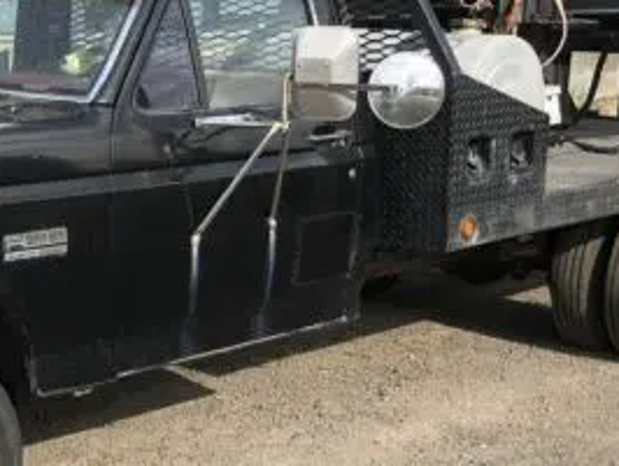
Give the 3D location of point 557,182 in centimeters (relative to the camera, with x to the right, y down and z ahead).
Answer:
(110, -22, 591)

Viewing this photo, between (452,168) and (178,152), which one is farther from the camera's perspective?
(452,168)

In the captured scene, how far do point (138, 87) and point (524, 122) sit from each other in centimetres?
186

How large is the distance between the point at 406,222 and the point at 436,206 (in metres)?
0.13

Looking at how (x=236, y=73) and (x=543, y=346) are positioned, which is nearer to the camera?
(x=236, y=73)

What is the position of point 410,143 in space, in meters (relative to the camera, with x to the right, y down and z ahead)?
(0.38, -0.34, 5.01)

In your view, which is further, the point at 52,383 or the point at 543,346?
the point at 543,346

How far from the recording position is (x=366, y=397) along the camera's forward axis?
232 inches

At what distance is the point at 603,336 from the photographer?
6.58 metres

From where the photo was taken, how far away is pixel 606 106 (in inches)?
484

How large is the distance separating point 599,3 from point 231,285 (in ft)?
11.0

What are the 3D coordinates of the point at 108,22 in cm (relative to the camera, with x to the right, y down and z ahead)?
(-67, -70, 421)

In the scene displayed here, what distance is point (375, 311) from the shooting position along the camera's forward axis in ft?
24.8

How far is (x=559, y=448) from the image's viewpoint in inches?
211

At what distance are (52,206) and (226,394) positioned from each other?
2.16 metres

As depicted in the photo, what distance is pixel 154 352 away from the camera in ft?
14.0

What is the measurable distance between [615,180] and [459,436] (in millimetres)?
1450

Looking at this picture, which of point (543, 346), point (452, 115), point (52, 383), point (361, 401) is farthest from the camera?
point (543, 346)

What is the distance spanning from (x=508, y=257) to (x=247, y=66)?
260cm

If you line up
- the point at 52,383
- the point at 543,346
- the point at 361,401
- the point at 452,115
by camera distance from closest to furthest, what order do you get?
the point at 52,383
the point at 452,115
the point at 361,401
the point at 543,346

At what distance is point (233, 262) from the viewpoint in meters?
4.44

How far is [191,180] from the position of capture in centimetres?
426

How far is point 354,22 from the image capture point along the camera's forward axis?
17.4ft
